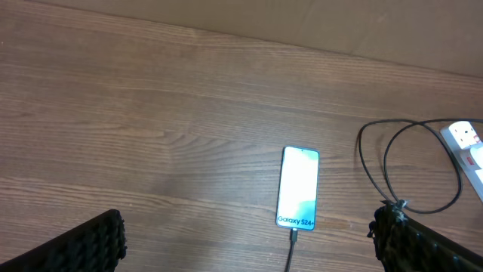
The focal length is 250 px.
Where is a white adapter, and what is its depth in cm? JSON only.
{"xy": [458, 133], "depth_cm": 53.3}
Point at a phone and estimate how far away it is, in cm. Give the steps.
Pixel: (299, 174)
Edge pixels: (294, 228), (303, 148)
Size in pixels = √((303 - 294)² + (228 - 148)²) = 81 px
True size ≈ 15.7 cm
Depth = focal length × true size / size in pixels = 250 × 15.7 / 81 = 48.5 cm
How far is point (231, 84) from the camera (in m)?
0.54
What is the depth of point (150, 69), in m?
0.53
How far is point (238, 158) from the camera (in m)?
0.50
